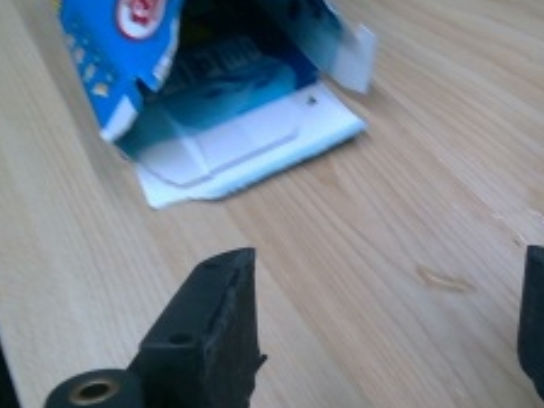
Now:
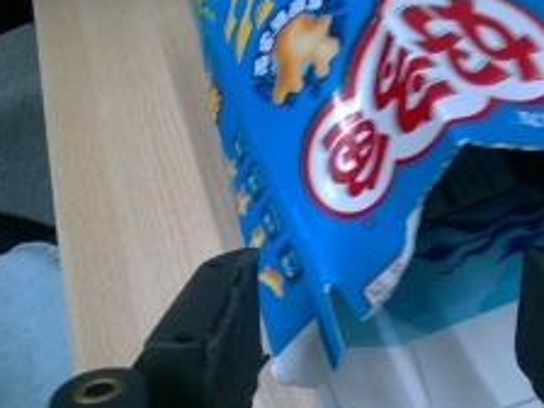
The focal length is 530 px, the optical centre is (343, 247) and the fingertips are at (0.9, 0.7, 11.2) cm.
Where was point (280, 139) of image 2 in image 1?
[101, 9]
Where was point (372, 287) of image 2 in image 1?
[156, 68]
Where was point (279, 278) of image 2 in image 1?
[104, 86]
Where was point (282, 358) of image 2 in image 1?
[108, 127]
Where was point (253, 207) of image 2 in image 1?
[86, 56]
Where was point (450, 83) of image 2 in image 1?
out of view
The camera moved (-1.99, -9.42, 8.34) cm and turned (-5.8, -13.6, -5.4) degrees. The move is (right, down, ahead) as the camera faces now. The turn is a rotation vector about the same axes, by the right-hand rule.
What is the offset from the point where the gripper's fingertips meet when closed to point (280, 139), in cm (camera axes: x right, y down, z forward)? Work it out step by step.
In image 1: (101, 9)
Lens distortion: small
With the camera's turn undone = (101, 9) rotated by (5.8, 13.6, 5.4) degrees = (257, -55)
Shift in y = -55 − 139 = -194 px
Pixels from centre = -55 − 247 = -302 px
Depth = (focal length × move down − pixels from centre × move ahead) ÷ shift = (530 × (-9.42) − (-302) × 8.34) ÷ (-194) = (-4992.6 − (-2518.68)) ÷ (-194) = -2473.92 ÷ (-194) = 12.8 cm
Right of the camera = (x − centre x) × depth ÷ focal length = (280 − 343) × 12.8 ÷ 530 = -1.5 cm
Down from the camera = (y − centre y) × depth ÷ focal length = (139 − 247) × 12.8 ÷ 530 = -2.6 cm
Offset = (right, down, depth) − fingertips = (-1.5, -2.6, 12.8) − (0.9, 0.7, 11.2) = (-2.4, -3.3, 1.6) cm
Is that point where the fingertips would close? no
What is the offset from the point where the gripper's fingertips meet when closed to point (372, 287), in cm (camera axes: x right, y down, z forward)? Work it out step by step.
In image 1: (156, 68)
Lens distortion: small
With the camera's turn undone = (156, 68) rotated by (5.8, 13.6, 5.4) degrees = (304, 5)
Shift in y = 5 − 287 = -282 px
Pixels from centre = 5 − 247 = -242 px
Depth = (focal length × move down − pixels from centre × move ahead) ÷ shift = (530 × (-9.42) − (-242) × 8.34) ÷ (-282) = (-4992.6 − (-2018.28)) ÷ (-282) = -2974.32 ÷ (-282) = 10.5 cm
Right of the camera = (x − centre x) × depth ÷ focal length = (372 − 343) × 10.5 ÷ 530 = 0.6 cm
Down from the camera = (y − centre y) × depth ÷ focal length = (287 − 247) × 10.5 ÷ 530 = 0.8 cm
Offset = (right, down, depth) − fingertips = (0.6, 0.8, 10.5) − (0.9, 0.7, 11.2) = (-0.3, 0.1, -0.7) cm
Is that point where the fingertips would close? yes
